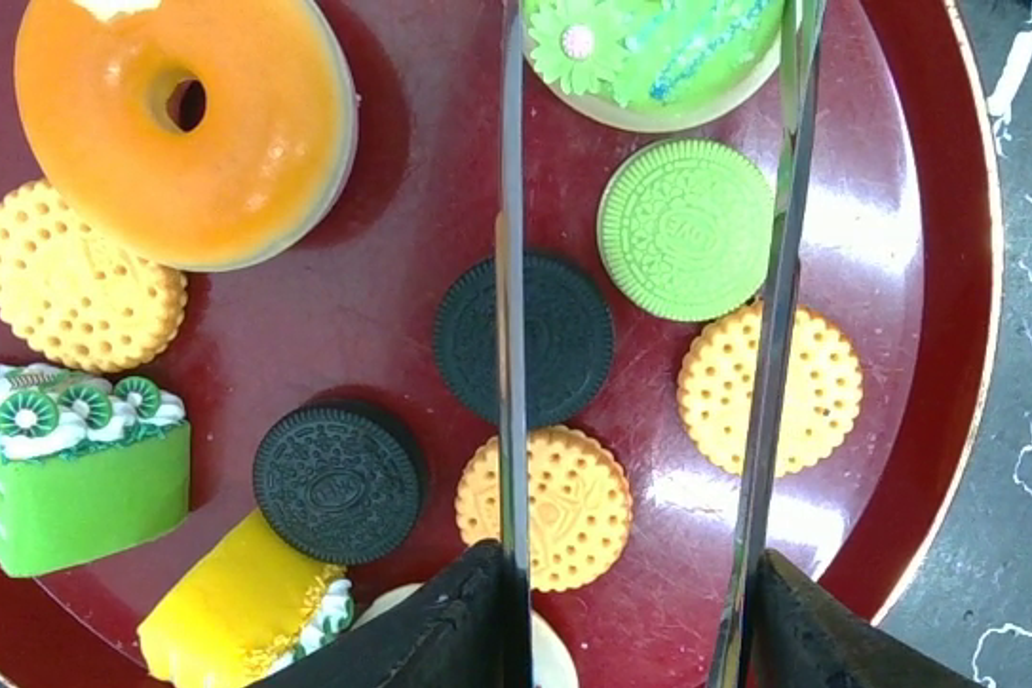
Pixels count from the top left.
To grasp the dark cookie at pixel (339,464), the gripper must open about 4.5 centimeters.
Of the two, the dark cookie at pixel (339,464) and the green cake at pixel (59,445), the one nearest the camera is the green cake.
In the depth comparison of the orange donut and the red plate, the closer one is the orange donut.
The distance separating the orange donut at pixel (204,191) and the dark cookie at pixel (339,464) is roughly 7.4 centimeters.
